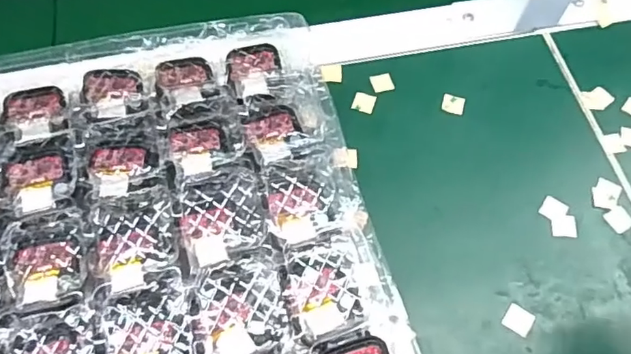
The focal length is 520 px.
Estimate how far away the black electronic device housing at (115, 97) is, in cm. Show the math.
Endpoints: (80, 93), (143, 93)
Real size: about 4.1 cm
Size in pixels = 143 - 80 = 63 px
Depth = focal length * real size / size in pixels = 520 * 4.1 / 63 = 33.8 cm
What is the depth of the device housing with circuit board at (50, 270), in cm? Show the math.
Endpoints: (6, 274), (85, 274)
Real size: about 4.3 cm
Size in pixels = 85 - 6 = 79 px
Depth = focal length * real size / size in pixels = 520 * 4.3 / 79 = 28.3 cm
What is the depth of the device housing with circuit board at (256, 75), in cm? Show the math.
Endpoints: (243, 47), (243, 101)
Real size: about 3.7 cm
Size in pixels = 101 - 47 = 54 px
Depth = focal length * real size / size in pixels = 520 * 3.7 / 54 = 35.6 cm
